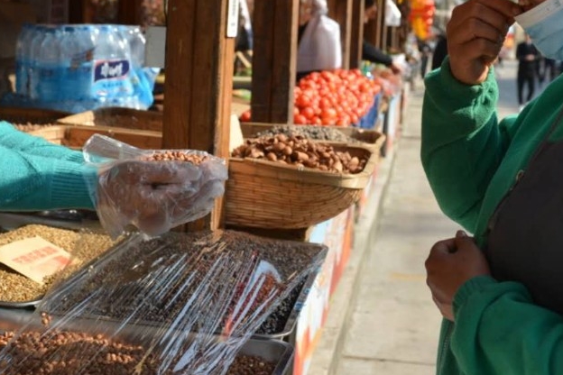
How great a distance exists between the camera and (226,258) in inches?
109

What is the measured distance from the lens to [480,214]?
1487 mm

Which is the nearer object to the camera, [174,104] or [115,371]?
[115,371]

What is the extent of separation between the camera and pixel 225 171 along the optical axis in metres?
2.19

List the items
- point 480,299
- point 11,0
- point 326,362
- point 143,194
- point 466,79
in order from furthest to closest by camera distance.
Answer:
point 11,0 > point 326,362 > point 143,194 > point 466,79 > point 480,299

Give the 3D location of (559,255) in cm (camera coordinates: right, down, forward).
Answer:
(39, 9, 119)

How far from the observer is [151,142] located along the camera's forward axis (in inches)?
133

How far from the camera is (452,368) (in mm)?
1458

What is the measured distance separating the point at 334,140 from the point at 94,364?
2.12 meters

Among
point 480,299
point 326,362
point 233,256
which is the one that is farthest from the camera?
point 326,362

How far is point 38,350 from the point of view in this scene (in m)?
2.05

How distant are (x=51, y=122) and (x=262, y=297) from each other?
2.01m

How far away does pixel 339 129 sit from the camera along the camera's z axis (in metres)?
4.13

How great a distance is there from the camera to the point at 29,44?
4370 millimetres

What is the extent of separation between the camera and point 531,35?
1.42 meters

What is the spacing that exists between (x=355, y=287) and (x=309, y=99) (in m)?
1.34

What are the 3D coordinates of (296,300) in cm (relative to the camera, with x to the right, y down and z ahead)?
(5, 35, 263)

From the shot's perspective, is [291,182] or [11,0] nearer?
[291,182]

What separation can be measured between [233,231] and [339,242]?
5.09 feet

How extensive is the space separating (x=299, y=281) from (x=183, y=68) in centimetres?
84

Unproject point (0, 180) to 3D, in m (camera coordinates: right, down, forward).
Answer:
(-0.57, -0.01, 1.68)

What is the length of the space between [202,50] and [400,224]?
523 cm
